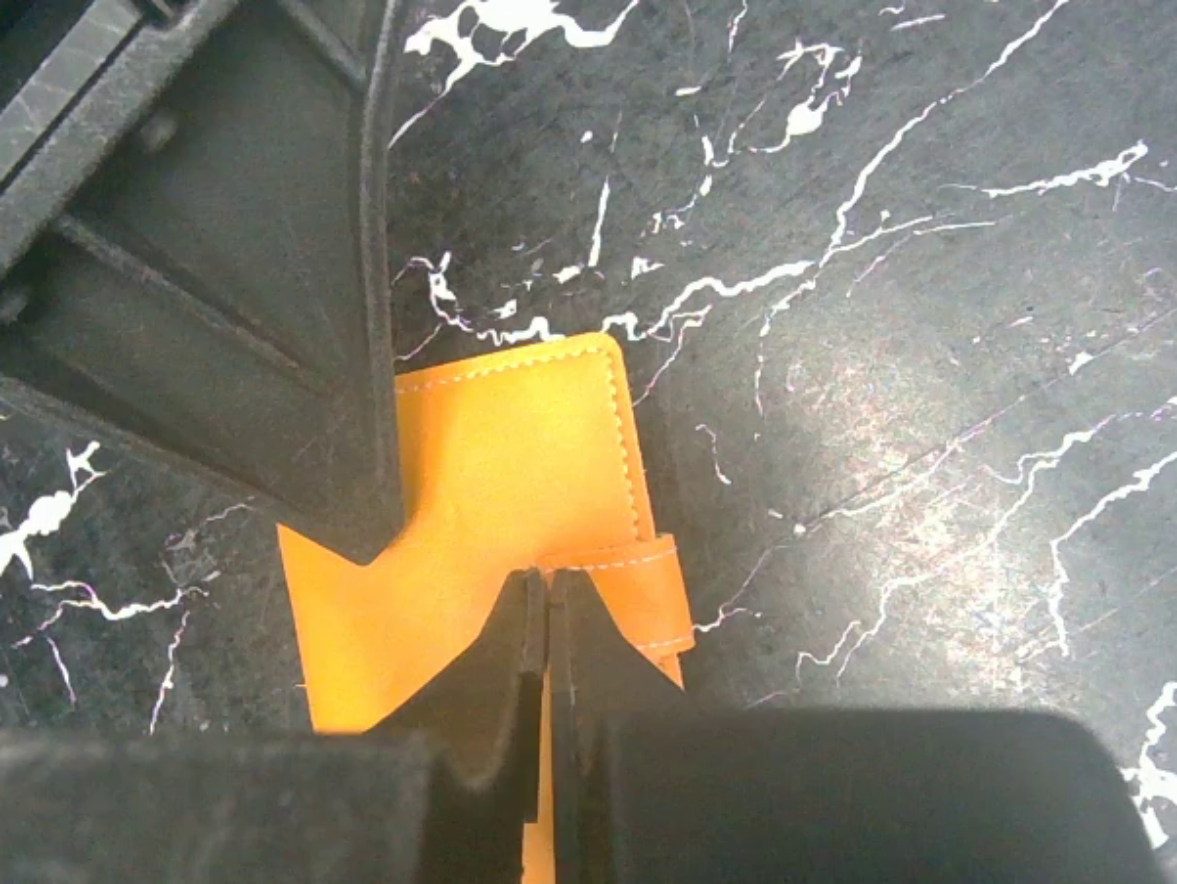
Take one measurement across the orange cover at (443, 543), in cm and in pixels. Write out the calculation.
True size ≈ 7.5 cm
Edge pixels: (288, 572), (650, 505)
Size in the image = √((650 − 288)² + (572 − 505)²) = 368 px
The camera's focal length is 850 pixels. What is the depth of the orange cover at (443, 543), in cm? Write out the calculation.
Depth = focal length × true size / size in the image = 850 × 7.5 / 368 = 17.3 cm
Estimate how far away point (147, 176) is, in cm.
10.9
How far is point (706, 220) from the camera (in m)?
0.169
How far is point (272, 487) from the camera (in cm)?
14.0
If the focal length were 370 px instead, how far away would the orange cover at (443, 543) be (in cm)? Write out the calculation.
Depth = focal length × true size / size in the image = 370 × 7.5 / 368 = 7.5 cm
